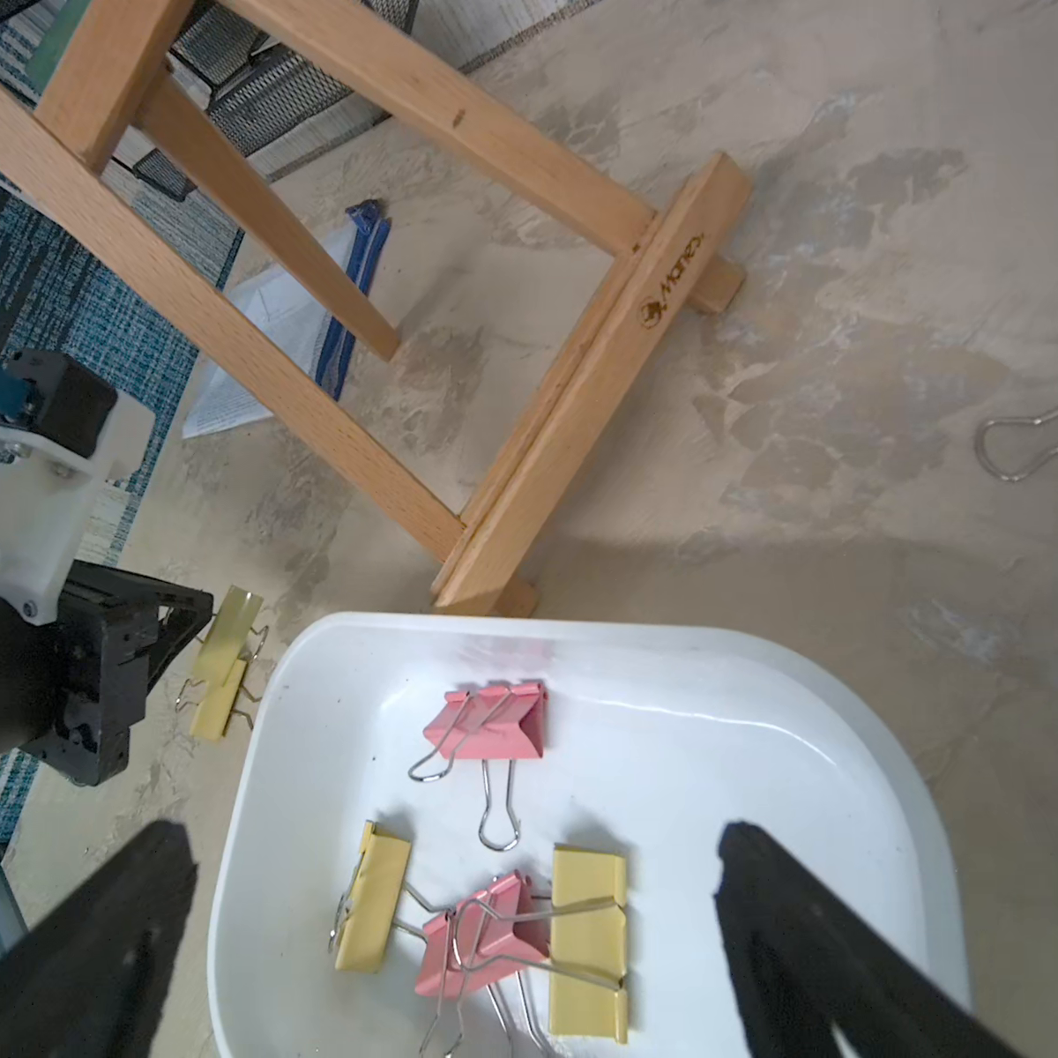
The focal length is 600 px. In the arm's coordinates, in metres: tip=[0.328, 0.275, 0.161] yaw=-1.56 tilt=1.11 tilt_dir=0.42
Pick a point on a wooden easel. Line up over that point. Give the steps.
Wooden easel: at (111, 90)
Spot straight below the gripper: (729, 872)
Error right in the picture ≈ -0.079 m
Error up in the picture ≈ 0.194 m
Picture right, in the arm's axes = (cos(yaw), sin(yaw)) = (cos(-1.56), sin(-1.56)) = (0.011, -1.000)
Picture up, in the arm's axes = (-sin(yaw), cos(yaw)) = (1.000, 0.011)
Move = error right × picture right + error up × picture up = -0.079 × (0.011, -1.000) + 0.194 × (1.000, 0.011) = (0.193, 0.081) m
Goal = tip + move = (0.328, 0.275) + (0.193, 0.081) = (0.521, 0.356) m
Length of the move = √(0.193² + 0.081²) = 0.209 m
Lined up before moving (within 0.02 m)? 0.209 ≥ 0.02, so no
